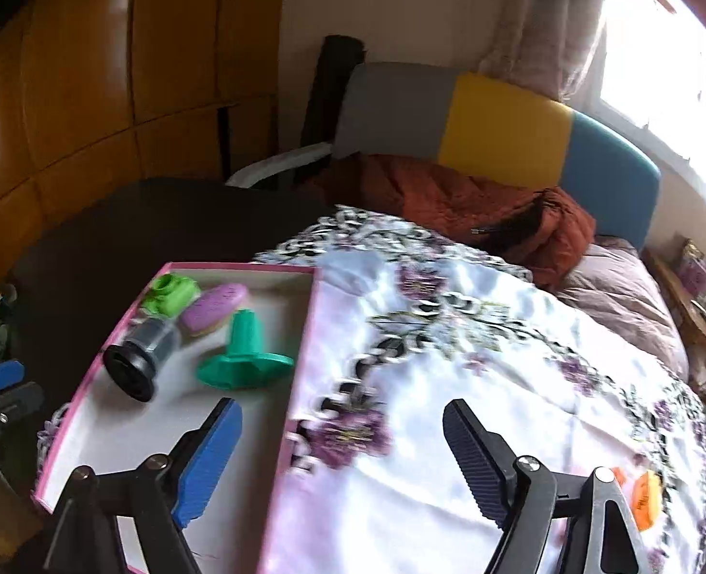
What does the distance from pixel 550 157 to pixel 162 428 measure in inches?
40.45

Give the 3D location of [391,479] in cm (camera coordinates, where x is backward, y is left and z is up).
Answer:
(-17.5, -2.9, -13.4)

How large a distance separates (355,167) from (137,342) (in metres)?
0.73

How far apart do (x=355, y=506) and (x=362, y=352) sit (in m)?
0.14

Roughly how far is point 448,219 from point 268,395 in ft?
1.76

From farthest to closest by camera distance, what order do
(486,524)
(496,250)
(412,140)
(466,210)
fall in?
(412,140) → (466,210) → (496,250) → (486,524)

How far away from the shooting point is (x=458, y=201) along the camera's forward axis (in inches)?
26.39

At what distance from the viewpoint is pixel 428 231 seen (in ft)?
1.46

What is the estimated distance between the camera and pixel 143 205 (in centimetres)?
52.3

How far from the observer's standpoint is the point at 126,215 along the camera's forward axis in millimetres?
485

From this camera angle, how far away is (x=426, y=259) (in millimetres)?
406

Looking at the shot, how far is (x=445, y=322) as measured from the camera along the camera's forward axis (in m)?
0.31

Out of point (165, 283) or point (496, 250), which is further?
point (496, 250)

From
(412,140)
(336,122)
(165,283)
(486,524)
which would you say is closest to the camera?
(486,524)

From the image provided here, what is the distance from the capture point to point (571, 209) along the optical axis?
552mm

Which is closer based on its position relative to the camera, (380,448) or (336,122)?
(380,448)

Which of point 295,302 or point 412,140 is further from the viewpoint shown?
point 412,140

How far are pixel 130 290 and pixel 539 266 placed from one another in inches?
28.16

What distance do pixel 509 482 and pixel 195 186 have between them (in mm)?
728

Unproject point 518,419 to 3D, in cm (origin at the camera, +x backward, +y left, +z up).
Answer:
(-22.4, -15.6, -11.7)

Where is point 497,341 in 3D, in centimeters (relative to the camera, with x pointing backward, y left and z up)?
(-29.6, -15.9, -5.6)

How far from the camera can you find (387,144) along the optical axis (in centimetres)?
89.9

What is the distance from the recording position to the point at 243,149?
1.20 metres
